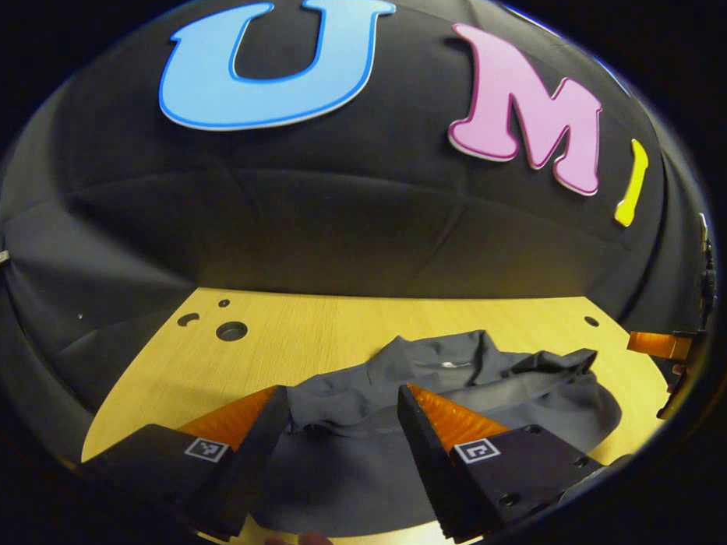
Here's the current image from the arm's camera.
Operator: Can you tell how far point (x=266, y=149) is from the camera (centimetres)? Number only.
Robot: 26.8
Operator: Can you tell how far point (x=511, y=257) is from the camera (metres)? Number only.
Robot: 0.416
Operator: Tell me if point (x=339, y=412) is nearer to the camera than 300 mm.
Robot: yes
